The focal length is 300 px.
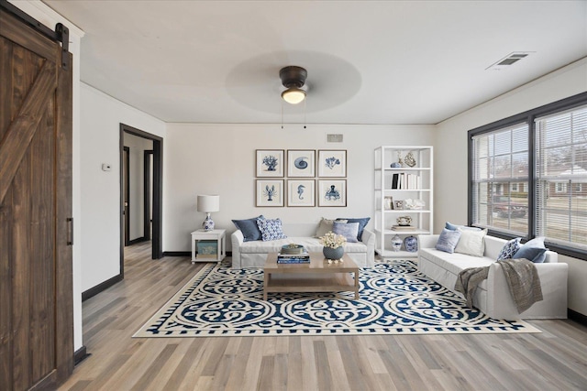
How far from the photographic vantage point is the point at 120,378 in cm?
209

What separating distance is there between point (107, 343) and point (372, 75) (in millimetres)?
3727

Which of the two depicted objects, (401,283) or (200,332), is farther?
(401,283)

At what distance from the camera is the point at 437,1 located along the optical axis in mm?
2014

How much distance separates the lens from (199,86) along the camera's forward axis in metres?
3.70

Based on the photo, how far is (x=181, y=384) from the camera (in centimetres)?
203

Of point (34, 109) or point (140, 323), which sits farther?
point (140, 323)

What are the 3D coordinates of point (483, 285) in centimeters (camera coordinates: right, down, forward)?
(204, 96, 317)

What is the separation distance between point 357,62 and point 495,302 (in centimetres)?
283

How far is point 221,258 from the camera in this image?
215 inches

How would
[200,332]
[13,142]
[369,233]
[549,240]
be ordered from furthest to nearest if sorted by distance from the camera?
[369,233] → [549,240] → [200,332] → [13,142]

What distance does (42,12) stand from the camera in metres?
2.02

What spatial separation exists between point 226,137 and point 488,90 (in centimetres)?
435

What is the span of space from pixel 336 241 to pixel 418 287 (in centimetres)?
130

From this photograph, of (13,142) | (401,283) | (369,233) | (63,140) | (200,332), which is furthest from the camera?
(369,233)

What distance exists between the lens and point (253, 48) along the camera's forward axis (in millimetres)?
2693

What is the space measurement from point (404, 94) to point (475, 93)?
95cm

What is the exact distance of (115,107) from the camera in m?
4.22

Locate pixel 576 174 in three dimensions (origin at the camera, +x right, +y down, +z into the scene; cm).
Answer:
(298, -22, 311)

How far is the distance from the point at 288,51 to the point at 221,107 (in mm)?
2204

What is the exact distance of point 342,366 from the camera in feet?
7.30

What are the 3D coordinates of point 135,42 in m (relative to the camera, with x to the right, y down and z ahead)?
(-1.38, -1.34, 2.58)

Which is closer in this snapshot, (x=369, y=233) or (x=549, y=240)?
(x=549, y=240)
